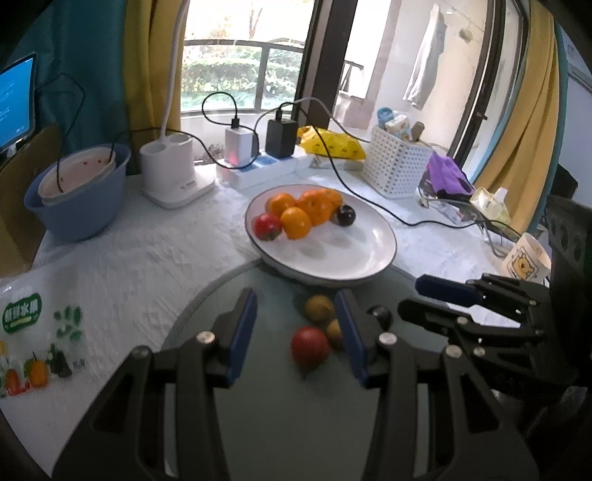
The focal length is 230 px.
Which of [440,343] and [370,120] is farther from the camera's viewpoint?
[370,120]

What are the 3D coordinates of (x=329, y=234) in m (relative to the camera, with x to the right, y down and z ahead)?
(0.044, -0.006, 0.279)

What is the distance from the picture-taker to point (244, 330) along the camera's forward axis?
0.291 ft

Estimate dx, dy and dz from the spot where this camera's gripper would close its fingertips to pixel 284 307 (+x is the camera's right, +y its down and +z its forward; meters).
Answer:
(-0.009, 0.027, 0.069)

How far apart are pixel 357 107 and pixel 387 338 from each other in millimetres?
2277

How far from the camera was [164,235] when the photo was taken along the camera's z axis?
0.237m

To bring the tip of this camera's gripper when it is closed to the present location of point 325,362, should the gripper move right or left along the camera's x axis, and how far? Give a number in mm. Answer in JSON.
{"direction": "right", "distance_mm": 25}

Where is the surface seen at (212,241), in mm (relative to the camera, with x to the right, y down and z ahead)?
(-94, 2, 247)

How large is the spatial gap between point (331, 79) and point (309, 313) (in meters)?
0.464

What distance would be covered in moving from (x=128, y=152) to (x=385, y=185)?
0.413 metres

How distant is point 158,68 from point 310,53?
0.325 metres

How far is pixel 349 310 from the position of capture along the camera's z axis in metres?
0.096

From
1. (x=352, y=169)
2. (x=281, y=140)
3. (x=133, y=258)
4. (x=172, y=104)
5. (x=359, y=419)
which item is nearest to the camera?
(x=359, y=419)

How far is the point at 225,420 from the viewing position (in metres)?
0.116

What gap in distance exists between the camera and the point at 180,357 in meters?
0.063

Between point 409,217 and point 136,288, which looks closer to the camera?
point 136,288

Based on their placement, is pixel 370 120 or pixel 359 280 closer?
pixel 359 280

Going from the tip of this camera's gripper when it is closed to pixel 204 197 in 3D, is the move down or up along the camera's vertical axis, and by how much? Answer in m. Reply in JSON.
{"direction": "up", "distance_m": 0.095}

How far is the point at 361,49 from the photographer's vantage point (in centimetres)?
154.8

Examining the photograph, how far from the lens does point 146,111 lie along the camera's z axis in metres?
0.245

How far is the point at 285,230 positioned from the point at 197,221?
114mm

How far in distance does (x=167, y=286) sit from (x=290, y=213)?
0.151 meters

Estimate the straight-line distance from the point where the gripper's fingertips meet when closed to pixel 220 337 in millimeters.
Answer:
60

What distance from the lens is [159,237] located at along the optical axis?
0.764 ft

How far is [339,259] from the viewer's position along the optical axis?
0.248 meters

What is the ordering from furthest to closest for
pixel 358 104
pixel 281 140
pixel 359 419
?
pixel 358 104, pixel 281 140, pixel 359 419

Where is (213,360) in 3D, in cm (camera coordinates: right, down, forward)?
(-2.9, 4.3, 6.9)
